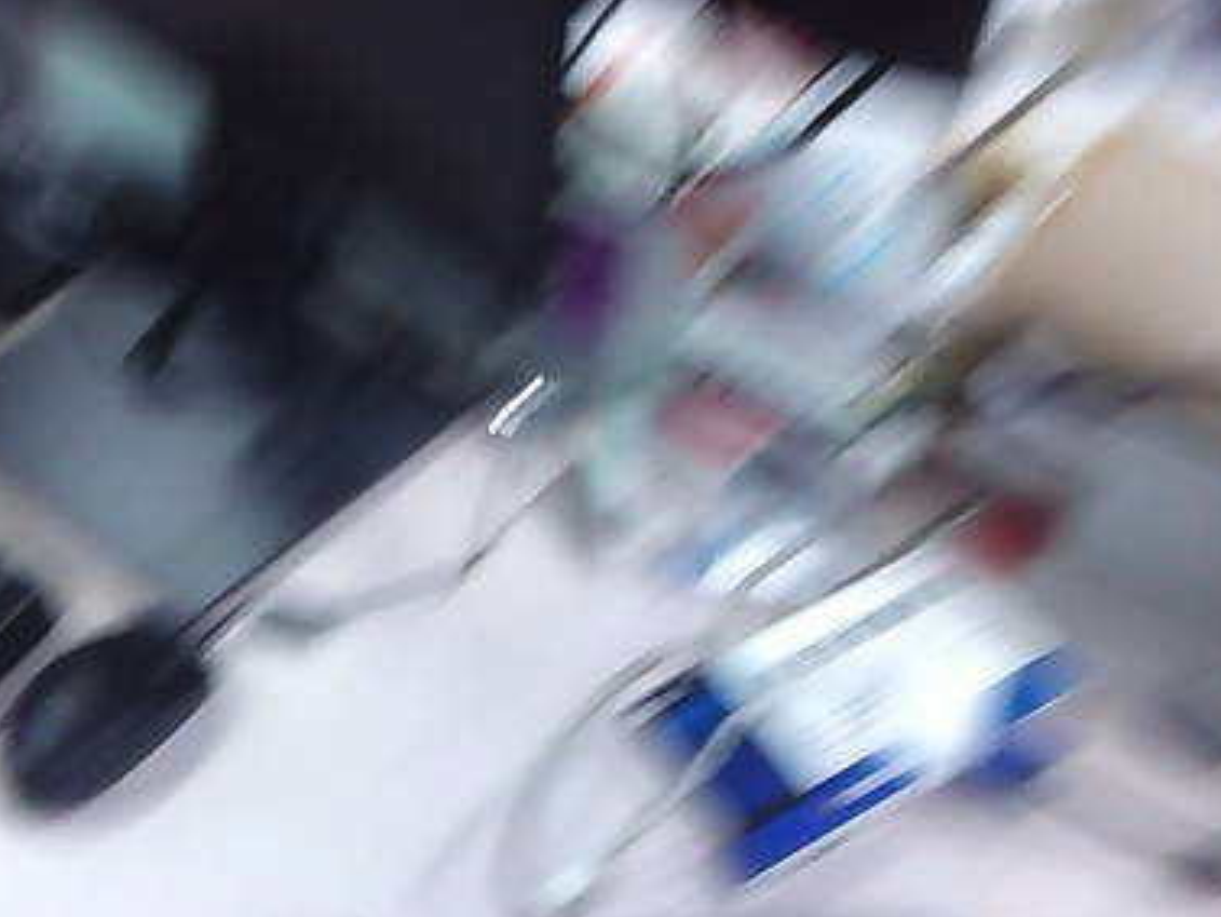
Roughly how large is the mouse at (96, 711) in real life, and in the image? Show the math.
Actual span ≈ 10.5 cm
Edges: (6, 793), (185, 633)
Apparent span = √((185 - 6)² + (793 - 633)²) = 240 px
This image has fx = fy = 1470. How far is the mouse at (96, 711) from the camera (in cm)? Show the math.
Depth = focal length · actual span / apparent span = 1470 · 10.5 / 240 = 64.3 cm
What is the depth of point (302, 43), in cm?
52.9
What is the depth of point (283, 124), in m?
0.567
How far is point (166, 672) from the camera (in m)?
0.686
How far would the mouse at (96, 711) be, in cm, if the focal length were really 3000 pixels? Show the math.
Depth = focal length · actual span / apparent span = 3000 · 10.5 / 240 = 131.2 cm
